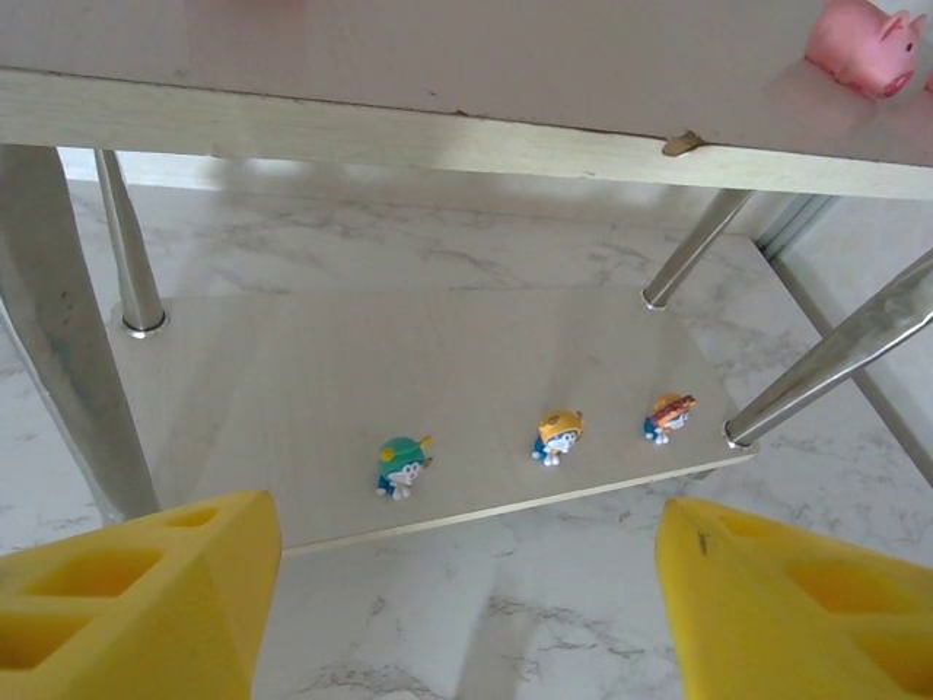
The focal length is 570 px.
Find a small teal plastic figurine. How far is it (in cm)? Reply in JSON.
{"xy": [403, 460], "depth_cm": 34.5}
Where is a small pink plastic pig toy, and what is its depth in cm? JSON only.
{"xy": [863, 44], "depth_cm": 23.5}
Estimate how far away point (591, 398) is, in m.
0.476
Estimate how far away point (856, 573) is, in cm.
6.8
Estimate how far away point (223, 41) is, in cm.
12.1
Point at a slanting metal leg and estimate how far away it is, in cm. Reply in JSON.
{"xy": [47, 292], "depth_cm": 15.1}
